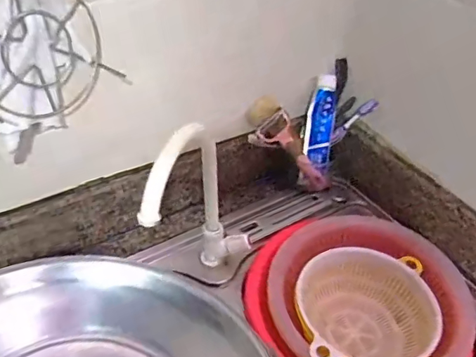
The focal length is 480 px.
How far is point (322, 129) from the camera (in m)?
0.82
